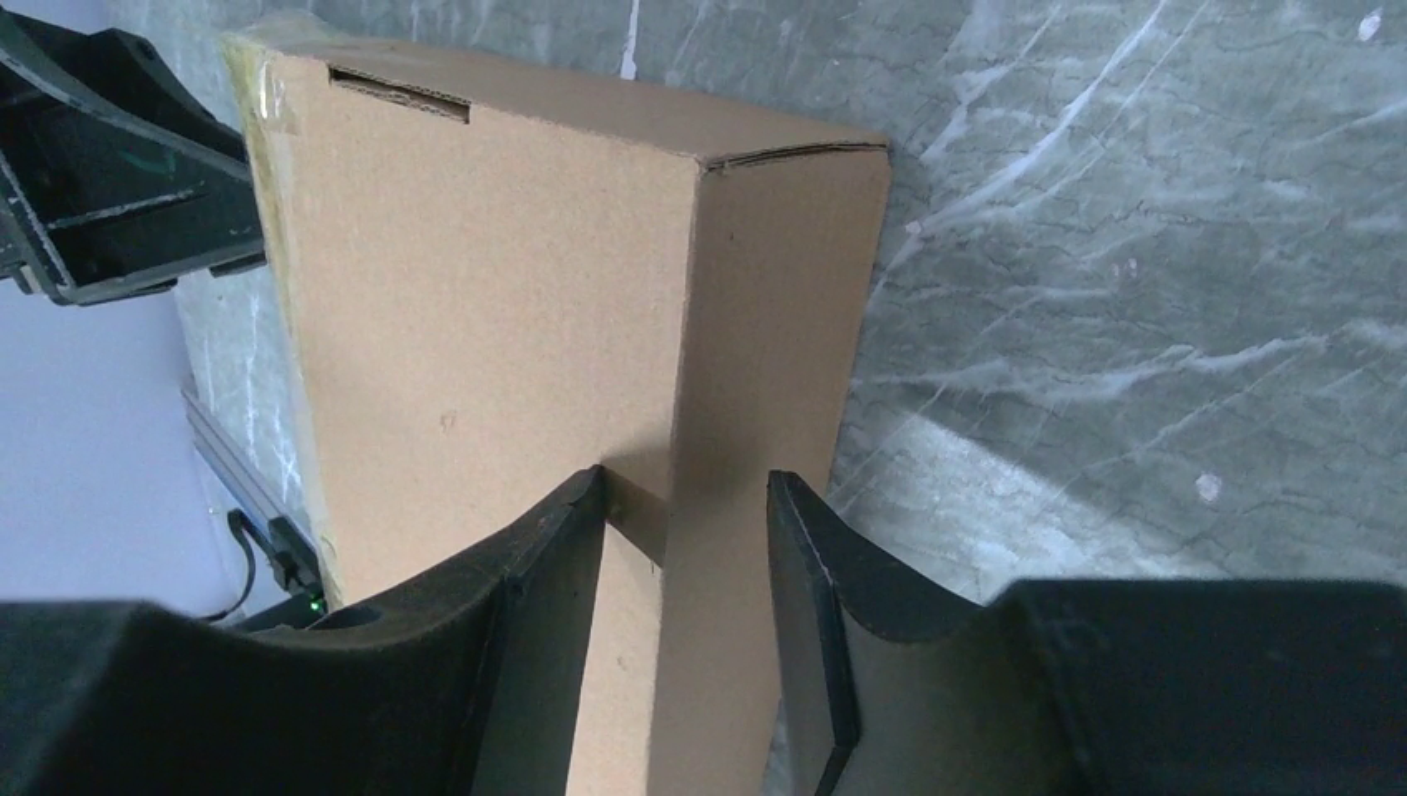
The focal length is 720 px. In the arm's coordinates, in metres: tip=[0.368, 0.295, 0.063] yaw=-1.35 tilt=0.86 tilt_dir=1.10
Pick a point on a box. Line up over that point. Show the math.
Box: pixel (573, 244)
Spot straight below the gripper: (688, 485)
Gap right in the image: about -0.017 m
Gap up in the image: about 0.049 m
Image right, in the arm's axes = (cos(yaw), sin(yaw)) = (cos(-1.35), sin(-1.35)) = (0.219, -0.976)
Image up, in the arm's axes = (-sin(yaw), cos(yaw)) = (0.976, 0.219)
Move = gap right * image right + gap up * image up = -0.017 * (0.219, -0.976) + 0.049 * (0.976, 0.219) = (0.044, 0.027) m
Target = tip + move = (0.368, 0.295) + (0.044, 0.027) = (0.412, 0.322) m
Distance to move = sqrt(0.044^2 + 0.027^2) = 0.052 m
Already lined up (within 0.02 m)? 0.052 >= 0.02, so no
